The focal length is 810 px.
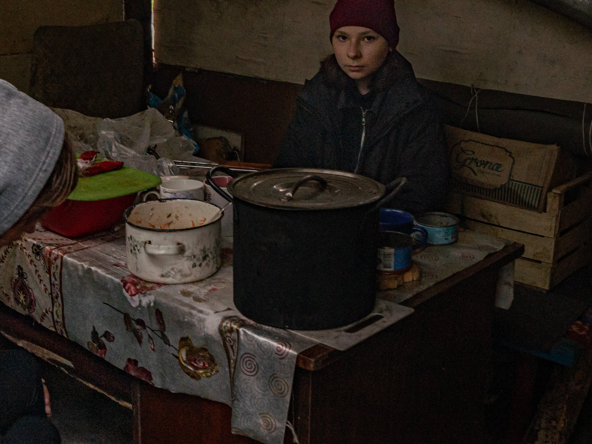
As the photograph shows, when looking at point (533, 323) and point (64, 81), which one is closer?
point (533, 323)

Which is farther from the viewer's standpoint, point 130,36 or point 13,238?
point 130,36

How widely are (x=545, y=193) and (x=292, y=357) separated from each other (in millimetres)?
1784

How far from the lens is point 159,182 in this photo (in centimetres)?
273

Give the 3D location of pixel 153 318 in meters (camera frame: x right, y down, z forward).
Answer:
(-0.39, 0.26, 2.25)

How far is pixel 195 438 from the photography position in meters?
2.37

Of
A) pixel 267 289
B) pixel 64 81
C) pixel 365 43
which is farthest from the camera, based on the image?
pixel 64 81

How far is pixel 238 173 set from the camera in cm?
280

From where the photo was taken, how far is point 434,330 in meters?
2.40

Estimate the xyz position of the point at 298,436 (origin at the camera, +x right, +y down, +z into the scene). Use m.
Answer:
(0.01, 0.54, 2.07)

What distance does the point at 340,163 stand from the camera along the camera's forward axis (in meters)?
3.30

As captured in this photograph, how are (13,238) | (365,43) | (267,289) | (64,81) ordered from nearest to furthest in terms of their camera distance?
1. (13,238)
2. (267,289)
3. (365,43)
4. (64,81)

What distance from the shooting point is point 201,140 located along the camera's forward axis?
5.08 meters

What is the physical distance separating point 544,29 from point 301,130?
3.95 feet

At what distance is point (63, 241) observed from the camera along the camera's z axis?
2.63 meters

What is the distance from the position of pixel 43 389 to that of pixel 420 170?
155 centimetres

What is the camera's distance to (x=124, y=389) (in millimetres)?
2580

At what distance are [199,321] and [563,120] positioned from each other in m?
2.07

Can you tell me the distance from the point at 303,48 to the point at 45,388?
2.60m

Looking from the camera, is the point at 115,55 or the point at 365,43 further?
the point at 115,55

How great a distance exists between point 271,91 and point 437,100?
1.45 metres

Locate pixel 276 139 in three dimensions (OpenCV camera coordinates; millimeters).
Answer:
(-117, -484, 4715)

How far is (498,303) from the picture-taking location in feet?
8.98
